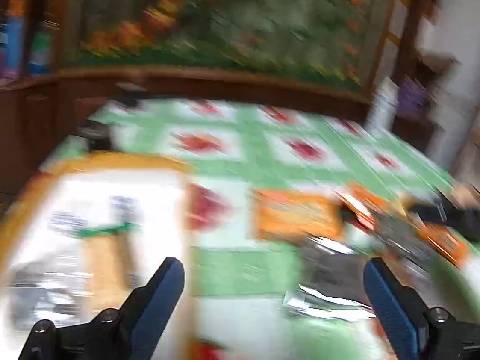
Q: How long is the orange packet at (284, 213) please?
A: roughly 10.2 cm
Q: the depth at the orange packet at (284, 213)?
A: roughly 29.9 cm
